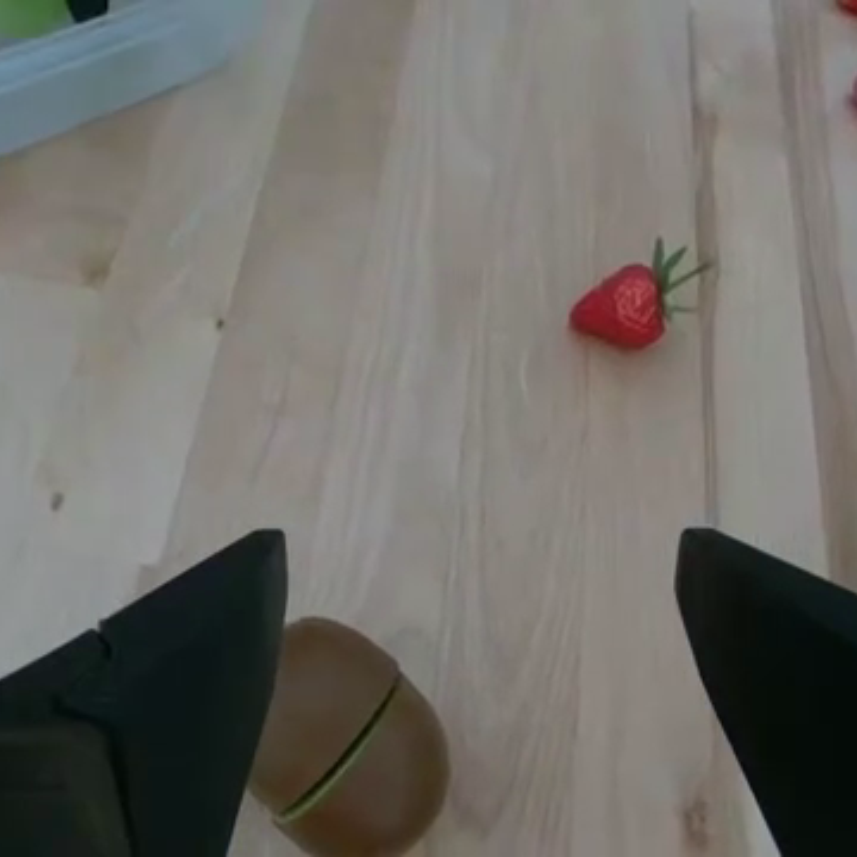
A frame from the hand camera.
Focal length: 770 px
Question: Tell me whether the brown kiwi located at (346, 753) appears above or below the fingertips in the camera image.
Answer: below

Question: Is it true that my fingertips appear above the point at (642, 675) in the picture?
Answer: yes

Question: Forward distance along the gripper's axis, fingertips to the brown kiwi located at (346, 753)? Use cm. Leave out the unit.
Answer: 5.7

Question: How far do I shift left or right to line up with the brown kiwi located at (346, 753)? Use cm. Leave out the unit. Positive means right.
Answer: -2.9

